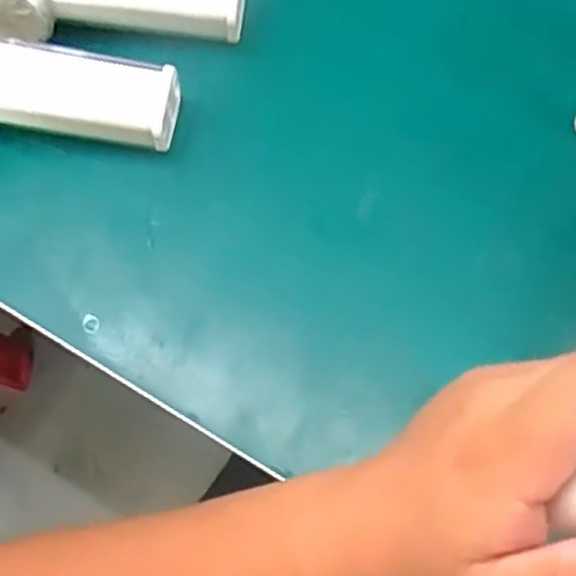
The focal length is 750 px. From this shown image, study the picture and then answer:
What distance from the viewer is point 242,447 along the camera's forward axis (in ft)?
1.15

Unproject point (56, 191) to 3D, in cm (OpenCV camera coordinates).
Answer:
(-12.1, -4.9, 40.4)

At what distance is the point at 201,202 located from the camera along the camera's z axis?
0.40m

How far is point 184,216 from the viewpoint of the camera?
0.40 m

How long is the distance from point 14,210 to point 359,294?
0.19 metres

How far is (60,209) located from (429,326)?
199mm

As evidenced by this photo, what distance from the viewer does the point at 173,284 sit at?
37.8 cm

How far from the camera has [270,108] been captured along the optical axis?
42.0 cm

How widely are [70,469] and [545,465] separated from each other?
1.04m

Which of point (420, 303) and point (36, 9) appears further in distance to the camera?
point (36, 9)

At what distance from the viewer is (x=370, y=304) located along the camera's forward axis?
14.24 inches

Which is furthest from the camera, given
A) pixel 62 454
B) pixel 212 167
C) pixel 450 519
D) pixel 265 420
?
pixel 62 454

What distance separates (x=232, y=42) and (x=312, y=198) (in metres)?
0.10

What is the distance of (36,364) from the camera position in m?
1.11

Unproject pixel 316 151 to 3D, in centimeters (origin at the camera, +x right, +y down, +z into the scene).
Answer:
(1.6, -7.2, 40.7)

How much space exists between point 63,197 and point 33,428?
2.614 feet

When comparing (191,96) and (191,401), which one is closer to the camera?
(191,401)

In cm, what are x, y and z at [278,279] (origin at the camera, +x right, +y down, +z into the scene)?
(-0.4, -0.4, 37.3)

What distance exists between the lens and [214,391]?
35.9 cm

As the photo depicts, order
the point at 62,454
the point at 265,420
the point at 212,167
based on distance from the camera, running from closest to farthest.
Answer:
the point at 265,420 → the point at 212,167 → the point at 62,454

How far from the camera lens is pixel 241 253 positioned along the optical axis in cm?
38.1

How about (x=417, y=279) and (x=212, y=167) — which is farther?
(x=212, y=167)

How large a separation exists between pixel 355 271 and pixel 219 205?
0.08m
